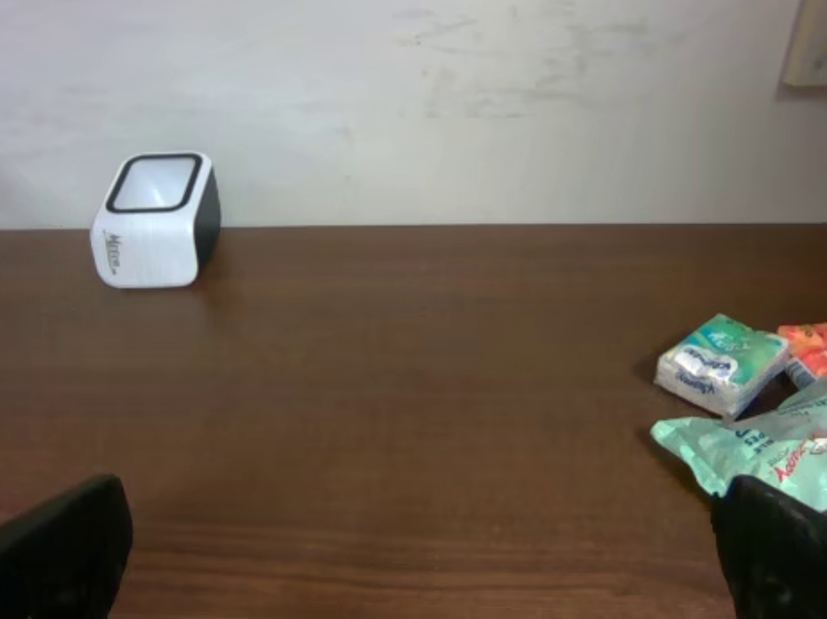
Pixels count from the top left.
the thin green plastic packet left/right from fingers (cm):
right by 20.4
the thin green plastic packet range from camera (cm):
29.1
